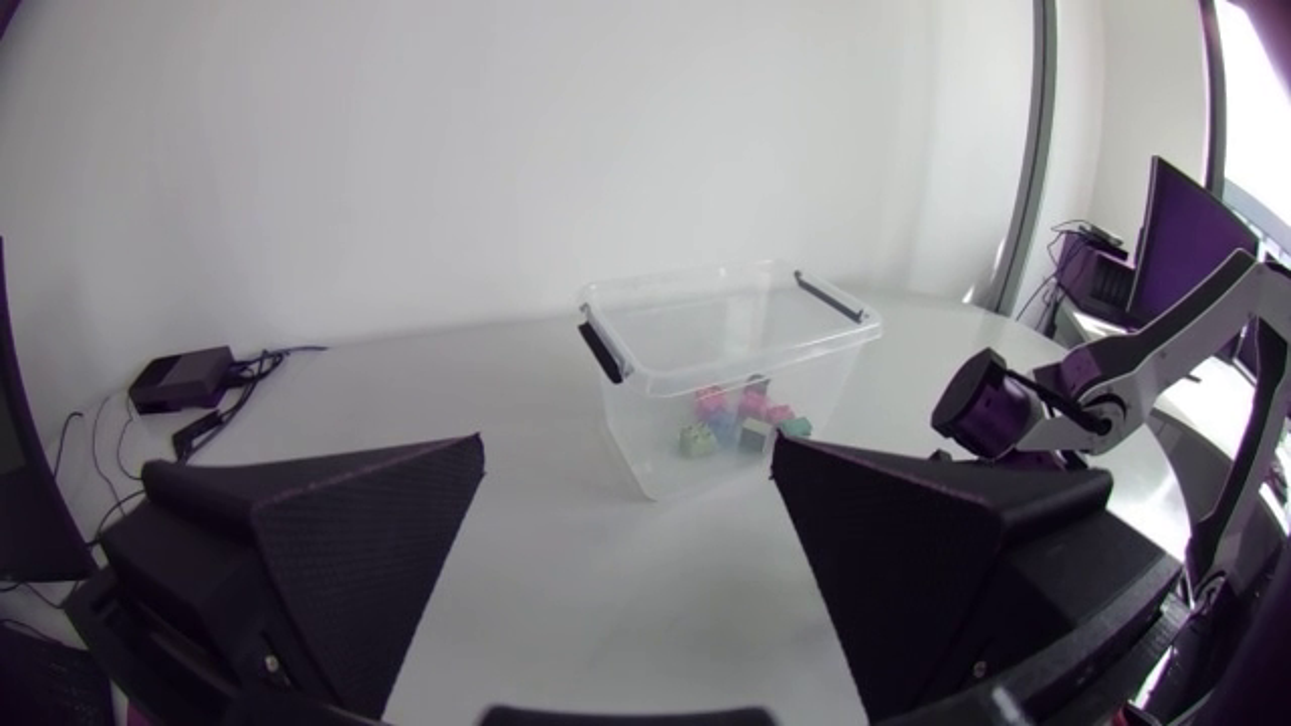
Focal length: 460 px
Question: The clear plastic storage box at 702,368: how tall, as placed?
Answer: 17.8 centimeters.

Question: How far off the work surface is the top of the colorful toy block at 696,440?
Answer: 9.6 centimeters.

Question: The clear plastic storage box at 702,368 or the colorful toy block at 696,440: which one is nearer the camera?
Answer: The clear plastic storage box.

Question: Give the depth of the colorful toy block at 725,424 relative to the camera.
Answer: 41.7 centimeters.

